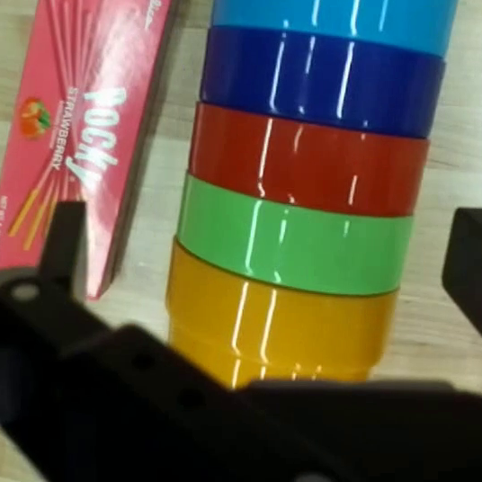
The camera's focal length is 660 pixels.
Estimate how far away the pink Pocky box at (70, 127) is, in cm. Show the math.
Actual size ~ 6.1 cm
Edge pixels: (14, 116), (143, 143)
Size in the image = sqrt((143 - 14)**2 + (143 - 116)**2) = 132 px
Depth = focal length * actual size / size in the image = 660 * 6.1 / 132 = 30.5 cm
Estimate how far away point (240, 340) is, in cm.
21.0
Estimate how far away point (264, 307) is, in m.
0.21
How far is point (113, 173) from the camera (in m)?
0.30
